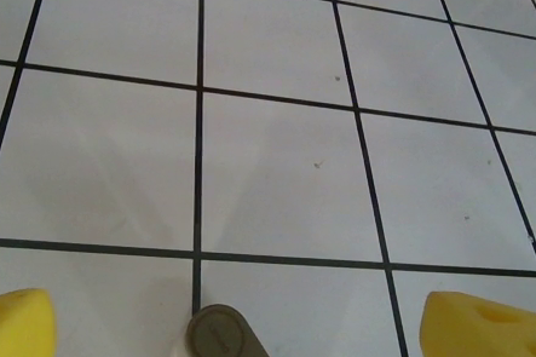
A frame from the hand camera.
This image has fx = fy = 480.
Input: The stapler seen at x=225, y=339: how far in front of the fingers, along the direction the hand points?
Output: ~6.1 cm
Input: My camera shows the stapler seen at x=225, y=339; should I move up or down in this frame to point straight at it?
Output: down
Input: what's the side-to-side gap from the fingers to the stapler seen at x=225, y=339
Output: left by 0.4 cm
